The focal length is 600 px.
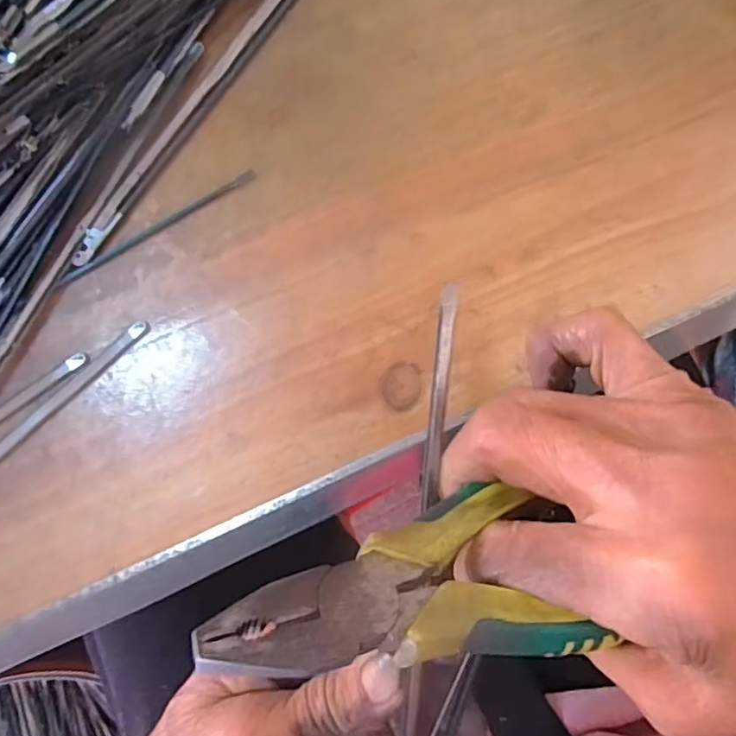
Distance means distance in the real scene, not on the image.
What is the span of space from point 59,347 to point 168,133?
0.331 ft

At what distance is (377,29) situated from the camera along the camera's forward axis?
0.27 meters

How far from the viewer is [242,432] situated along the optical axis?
0.26 metres

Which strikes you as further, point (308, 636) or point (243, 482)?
point (243, 482)

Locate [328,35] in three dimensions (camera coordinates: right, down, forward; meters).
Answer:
(-0.017, -0.144, 0.265)

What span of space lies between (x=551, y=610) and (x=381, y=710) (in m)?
0.08

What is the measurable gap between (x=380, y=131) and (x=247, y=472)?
16.0 cm

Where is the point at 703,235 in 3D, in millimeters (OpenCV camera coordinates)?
(149, -58, 270)

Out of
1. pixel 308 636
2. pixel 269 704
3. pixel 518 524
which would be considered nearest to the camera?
pixel 308 636

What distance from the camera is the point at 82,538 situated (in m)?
0.24

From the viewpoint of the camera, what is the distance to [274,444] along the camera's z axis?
25.5 cm

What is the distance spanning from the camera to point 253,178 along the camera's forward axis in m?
0.26

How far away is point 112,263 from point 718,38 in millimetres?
285

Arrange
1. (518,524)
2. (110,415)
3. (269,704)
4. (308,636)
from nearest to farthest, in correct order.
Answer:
(308,636), (518,524), (269,704), (110,415)

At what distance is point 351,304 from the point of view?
0.862 feet

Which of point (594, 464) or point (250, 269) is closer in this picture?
point (594, 464)

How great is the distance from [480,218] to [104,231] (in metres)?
0.16

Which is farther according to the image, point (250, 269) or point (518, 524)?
point (250, 269)

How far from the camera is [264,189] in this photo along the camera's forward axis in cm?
26.2

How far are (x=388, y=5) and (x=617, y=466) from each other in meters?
0.23

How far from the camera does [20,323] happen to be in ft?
0.80

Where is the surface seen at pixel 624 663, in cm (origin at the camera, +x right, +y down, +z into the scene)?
(6.8, 7.9, 15.8)

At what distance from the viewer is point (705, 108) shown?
10.78 inches
